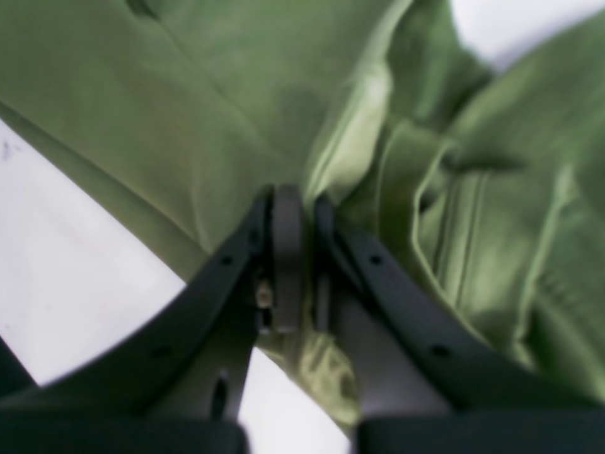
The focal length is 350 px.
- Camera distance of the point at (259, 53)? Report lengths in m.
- From where the picture was taken, the point at (259, 53) is about 0.166m away.
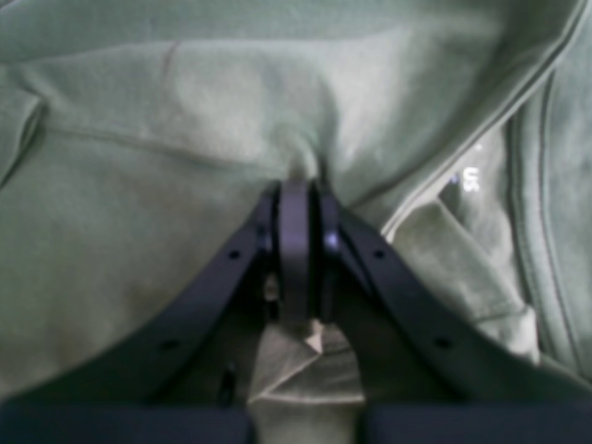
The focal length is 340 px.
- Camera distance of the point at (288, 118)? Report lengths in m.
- From where the picture was taken, the point at (288, 118) is about 0.117m away.
